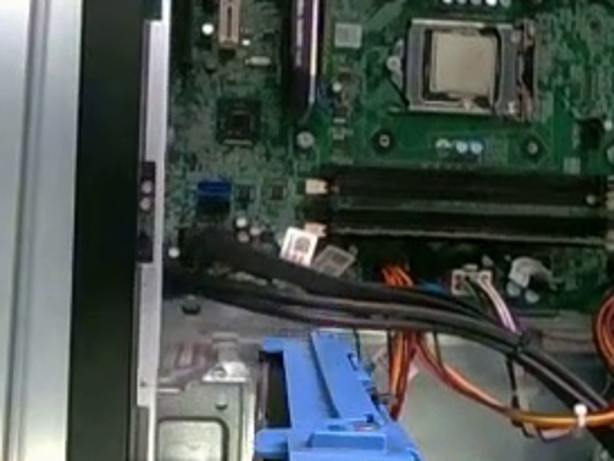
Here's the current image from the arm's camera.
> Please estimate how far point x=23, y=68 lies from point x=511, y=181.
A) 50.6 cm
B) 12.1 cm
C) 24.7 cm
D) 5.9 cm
C
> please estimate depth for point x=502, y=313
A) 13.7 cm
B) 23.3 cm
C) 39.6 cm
C
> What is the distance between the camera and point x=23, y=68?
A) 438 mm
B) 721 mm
A
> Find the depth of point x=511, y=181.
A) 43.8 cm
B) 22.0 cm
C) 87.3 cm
A
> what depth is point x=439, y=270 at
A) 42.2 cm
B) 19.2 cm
A
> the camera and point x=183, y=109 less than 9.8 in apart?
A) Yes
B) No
B
